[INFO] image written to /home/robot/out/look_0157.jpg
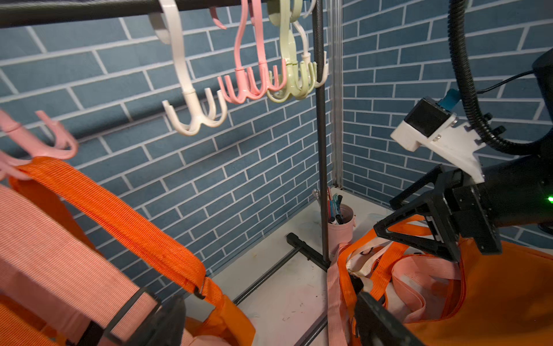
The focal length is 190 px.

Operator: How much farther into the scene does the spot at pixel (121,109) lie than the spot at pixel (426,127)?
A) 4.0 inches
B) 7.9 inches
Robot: B)
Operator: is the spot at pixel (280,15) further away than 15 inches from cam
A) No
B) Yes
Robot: A)
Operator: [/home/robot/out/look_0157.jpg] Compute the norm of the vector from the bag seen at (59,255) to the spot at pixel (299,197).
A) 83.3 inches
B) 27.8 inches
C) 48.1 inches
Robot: B)
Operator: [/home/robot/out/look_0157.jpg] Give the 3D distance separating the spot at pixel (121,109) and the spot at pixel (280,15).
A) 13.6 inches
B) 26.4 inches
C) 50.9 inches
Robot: A)
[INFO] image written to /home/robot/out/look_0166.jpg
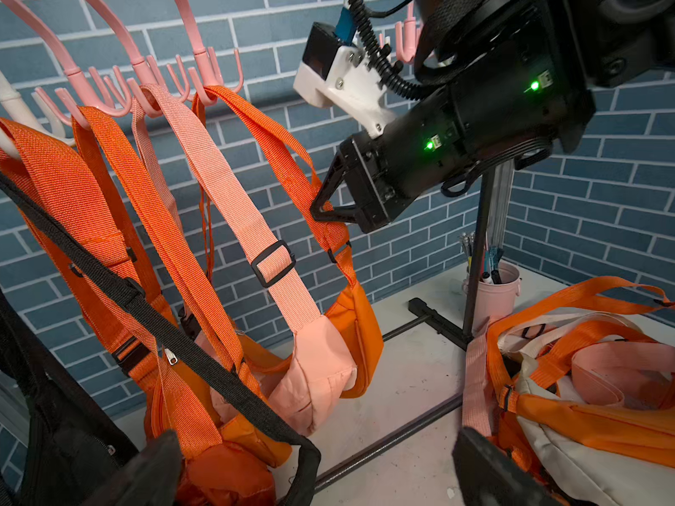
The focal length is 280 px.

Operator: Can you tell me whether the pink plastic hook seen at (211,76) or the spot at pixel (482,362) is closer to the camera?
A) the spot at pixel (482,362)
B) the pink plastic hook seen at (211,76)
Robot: B)
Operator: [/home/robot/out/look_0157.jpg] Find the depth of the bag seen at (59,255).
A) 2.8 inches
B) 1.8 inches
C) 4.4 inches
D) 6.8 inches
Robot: D)
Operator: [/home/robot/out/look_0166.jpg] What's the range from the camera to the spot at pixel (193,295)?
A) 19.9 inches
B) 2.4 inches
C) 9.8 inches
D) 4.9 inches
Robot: C)
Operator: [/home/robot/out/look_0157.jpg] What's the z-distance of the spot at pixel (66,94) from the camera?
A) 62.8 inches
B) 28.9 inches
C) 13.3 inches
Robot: C)
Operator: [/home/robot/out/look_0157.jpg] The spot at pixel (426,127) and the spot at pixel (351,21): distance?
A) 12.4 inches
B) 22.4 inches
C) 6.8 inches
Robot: B)
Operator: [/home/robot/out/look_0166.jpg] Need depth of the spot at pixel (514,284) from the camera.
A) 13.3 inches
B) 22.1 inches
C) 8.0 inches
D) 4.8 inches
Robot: B)
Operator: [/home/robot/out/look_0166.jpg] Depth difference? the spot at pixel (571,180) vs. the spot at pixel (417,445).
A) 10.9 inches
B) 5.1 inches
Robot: A)
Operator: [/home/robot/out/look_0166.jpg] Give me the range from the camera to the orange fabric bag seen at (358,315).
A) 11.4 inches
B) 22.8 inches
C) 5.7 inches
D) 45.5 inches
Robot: A)
